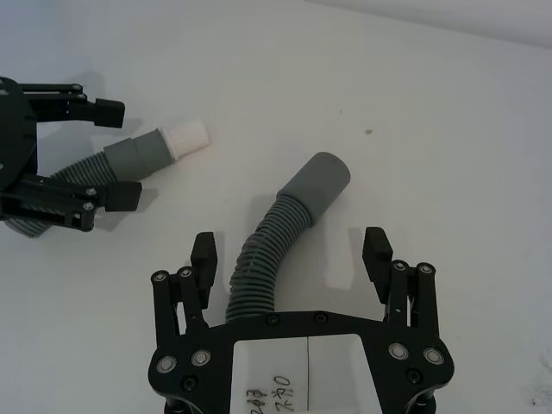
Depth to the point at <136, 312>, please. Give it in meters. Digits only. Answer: 0.182
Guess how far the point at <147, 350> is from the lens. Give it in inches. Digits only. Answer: 6.8
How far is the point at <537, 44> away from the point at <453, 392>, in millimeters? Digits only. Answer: 323
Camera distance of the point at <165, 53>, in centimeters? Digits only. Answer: 31.7
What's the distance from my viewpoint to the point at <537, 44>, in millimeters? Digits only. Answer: 311
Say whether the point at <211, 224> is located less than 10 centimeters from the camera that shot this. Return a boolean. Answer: False
